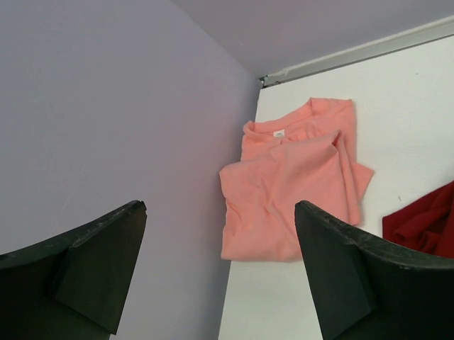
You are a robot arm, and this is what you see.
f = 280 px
Gust hitting the pink t-shirt at (299, 156) on its centre-facing side: would it move left or right in the photo?
A) right
B) left
A)
Is a rightward sweep from the image centre the one that risks meeting the pink t-shirt at (299, 156)?
A) no
B) yes
B)
